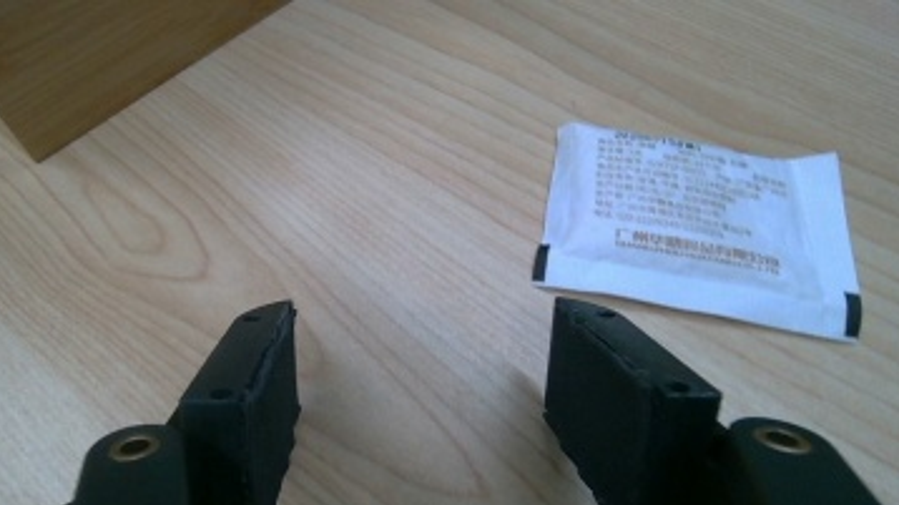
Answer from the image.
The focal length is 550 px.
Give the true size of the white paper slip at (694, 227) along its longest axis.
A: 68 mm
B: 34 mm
A
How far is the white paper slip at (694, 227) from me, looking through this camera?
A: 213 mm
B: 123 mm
B
